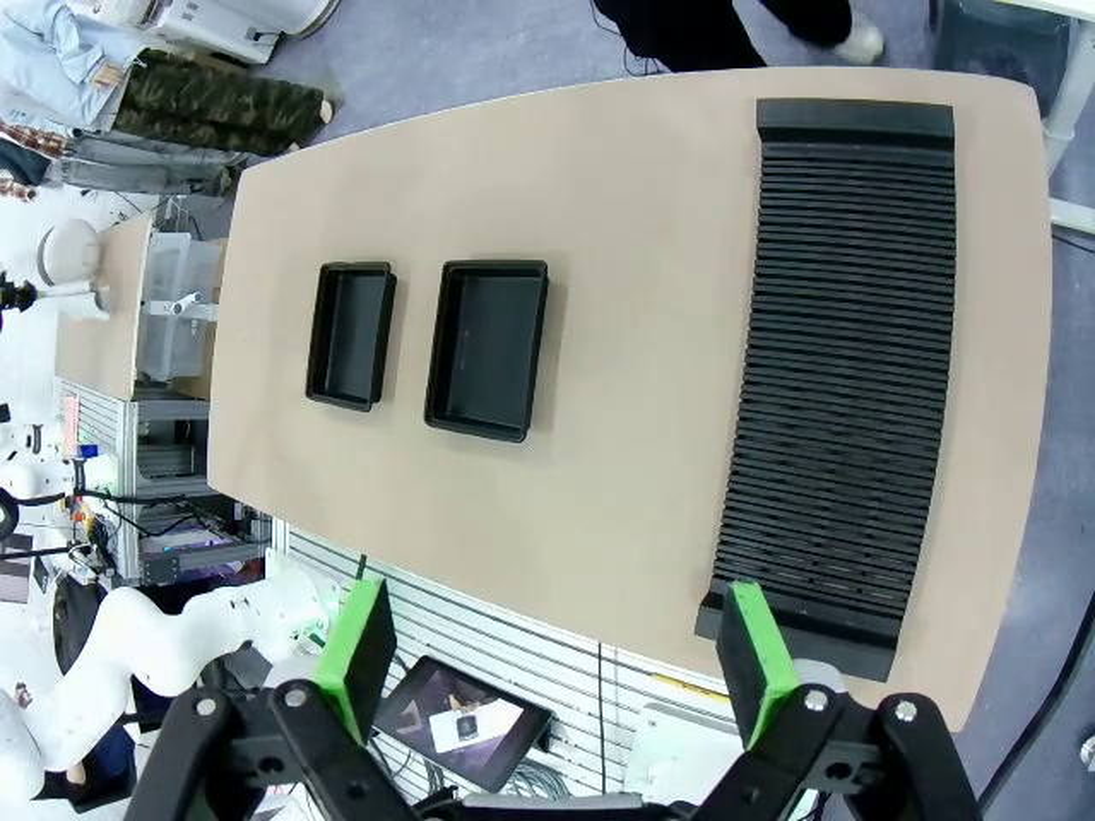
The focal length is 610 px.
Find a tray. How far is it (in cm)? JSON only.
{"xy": [491, 300], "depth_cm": 67.8}
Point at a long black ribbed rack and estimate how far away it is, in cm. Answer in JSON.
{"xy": [842, 401], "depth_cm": 47.0}
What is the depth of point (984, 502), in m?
0.417
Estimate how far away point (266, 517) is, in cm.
223.2
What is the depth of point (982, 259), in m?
0.411
